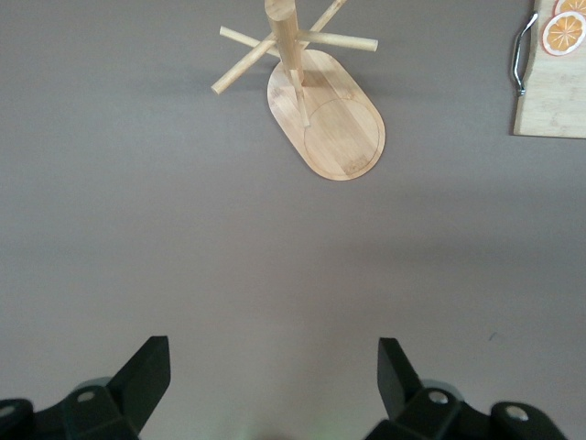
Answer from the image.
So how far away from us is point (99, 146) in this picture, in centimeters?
59.8 centimeters
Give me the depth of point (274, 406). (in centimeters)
68.2 centimeters
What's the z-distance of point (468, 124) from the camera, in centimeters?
56.7 centimeters
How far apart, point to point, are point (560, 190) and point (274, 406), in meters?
0.638 meters
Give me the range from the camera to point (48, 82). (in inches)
22.9 inches
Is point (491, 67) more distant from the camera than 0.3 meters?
yes
